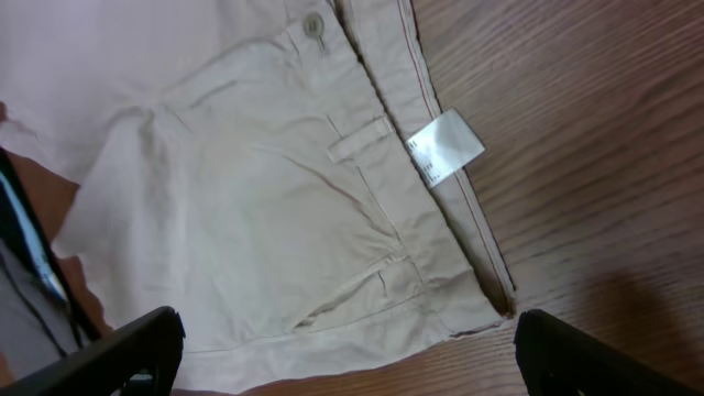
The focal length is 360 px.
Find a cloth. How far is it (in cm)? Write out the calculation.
Pixel: (255, 219)
Endpoints: (171, 88), (327, 374)
Size in pixels = √((327 − 171)² + (374 − 88)²) = 326 px
Real size ≈ 31.3 cm
Depth = focal length × real size ÷ size in pixels = 360 × 31.3 ÷ 326 = 34.6 cm
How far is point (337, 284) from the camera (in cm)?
30.3
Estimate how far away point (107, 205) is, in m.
0.43
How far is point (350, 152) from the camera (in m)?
0.28
